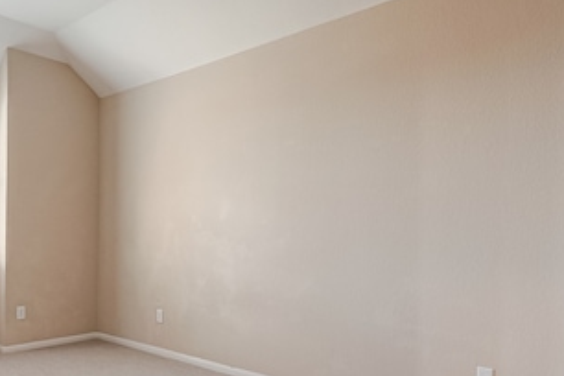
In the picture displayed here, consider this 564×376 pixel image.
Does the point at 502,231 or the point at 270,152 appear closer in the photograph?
the point at 502,231

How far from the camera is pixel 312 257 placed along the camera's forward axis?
3490 millimetres

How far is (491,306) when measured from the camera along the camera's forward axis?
2.77 m

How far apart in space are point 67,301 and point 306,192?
110 inches

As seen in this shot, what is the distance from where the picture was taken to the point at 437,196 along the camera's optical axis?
118 inches

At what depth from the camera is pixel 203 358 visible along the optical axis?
159 inches

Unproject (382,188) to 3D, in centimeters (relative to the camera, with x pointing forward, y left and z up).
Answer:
(322, -60, -2)

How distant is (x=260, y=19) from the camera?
371 cm

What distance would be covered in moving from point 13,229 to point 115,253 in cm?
100

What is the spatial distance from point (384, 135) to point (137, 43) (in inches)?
92.2

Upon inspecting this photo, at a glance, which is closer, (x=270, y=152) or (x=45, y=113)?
(x=270, y=152)

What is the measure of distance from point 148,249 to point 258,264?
135cm

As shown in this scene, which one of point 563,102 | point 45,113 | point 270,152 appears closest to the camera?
point 563,102

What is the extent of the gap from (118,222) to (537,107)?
3684 mm

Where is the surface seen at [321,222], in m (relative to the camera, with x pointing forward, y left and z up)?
(3.47, -0.25, -0.25)

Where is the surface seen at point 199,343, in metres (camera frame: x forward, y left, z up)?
(4.09, 0.71, -1.34)

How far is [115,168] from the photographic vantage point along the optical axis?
4953 mm

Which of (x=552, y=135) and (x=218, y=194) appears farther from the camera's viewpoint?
(x=218, y=194)

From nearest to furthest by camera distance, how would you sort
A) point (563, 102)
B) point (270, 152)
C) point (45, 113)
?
point (563, 102) → point (270, 152) → point (45, 113)

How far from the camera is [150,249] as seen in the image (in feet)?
15.0

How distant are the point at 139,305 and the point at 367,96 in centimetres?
285

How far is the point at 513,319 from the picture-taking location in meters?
2.71

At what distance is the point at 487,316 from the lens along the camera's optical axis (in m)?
2.78
